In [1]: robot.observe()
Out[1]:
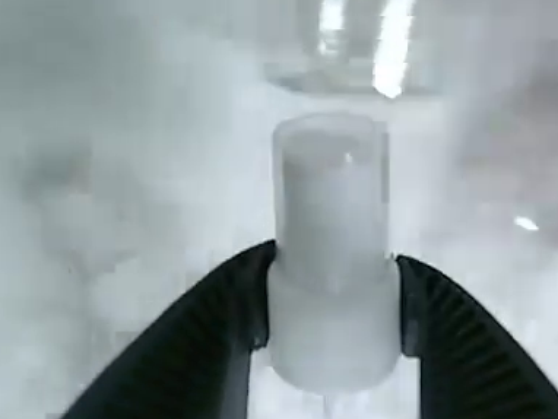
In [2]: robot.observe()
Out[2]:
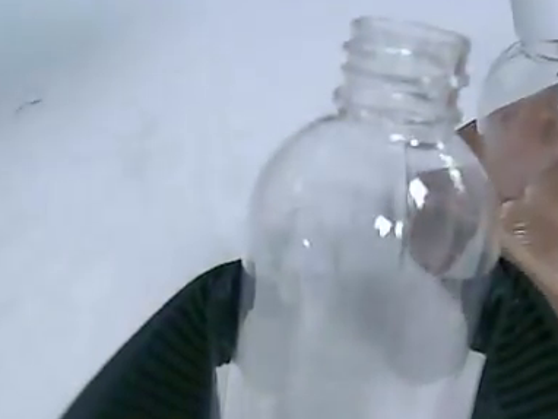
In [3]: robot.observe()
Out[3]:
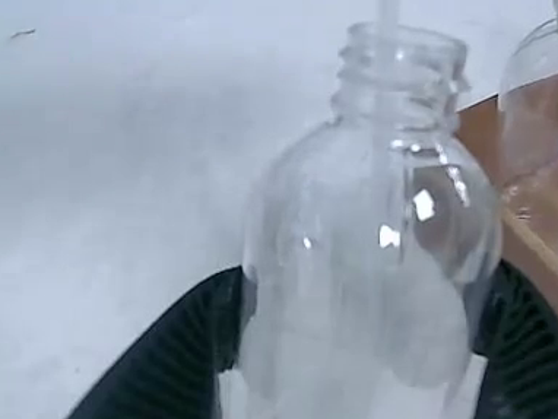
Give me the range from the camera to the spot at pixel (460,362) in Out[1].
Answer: The camera is 102mm from the spot at pixel (460,362) in Out[1].
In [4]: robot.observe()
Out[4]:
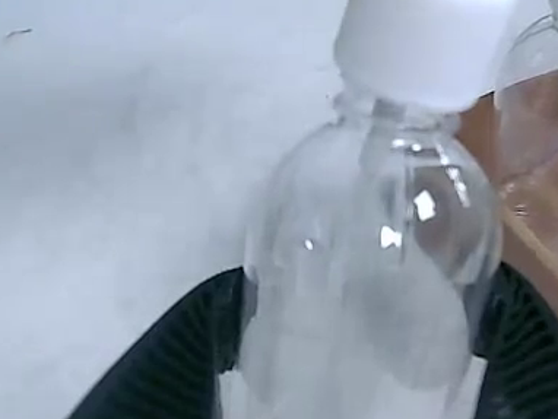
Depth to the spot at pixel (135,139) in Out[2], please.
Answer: 342mm or so.
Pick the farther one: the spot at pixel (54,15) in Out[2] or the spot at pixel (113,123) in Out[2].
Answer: The farther one is the spot at pixel (54,15) in Out[2].
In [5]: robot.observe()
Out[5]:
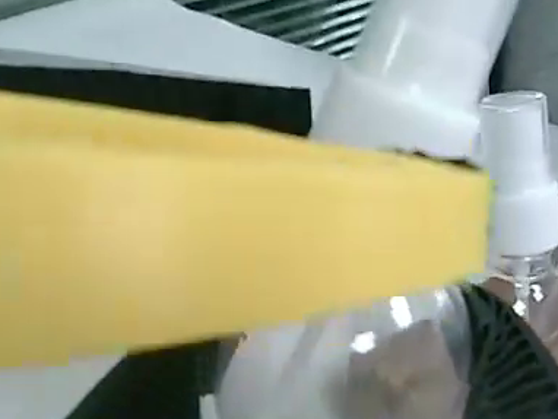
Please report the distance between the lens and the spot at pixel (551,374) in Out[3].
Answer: I'd estimate 96mm.
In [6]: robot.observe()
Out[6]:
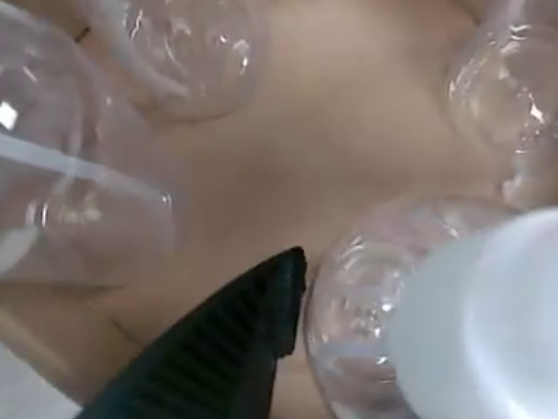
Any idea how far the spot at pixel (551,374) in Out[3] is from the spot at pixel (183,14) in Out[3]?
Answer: My estimate is 312mm.
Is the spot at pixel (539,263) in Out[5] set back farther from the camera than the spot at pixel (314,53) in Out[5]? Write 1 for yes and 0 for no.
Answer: 0
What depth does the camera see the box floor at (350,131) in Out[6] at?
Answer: About 188mm.
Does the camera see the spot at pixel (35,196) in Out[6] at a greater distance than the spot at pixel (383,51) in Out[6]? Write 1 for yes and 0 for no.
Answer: 0
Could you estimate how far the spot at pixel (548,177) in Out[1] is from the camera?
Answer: It's roughly 183mm from the lens.
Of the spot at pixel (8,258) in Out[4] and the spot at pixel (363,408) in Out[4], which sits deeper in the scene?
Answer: The spot at pixel (8,258) in Out[4], I'd say.
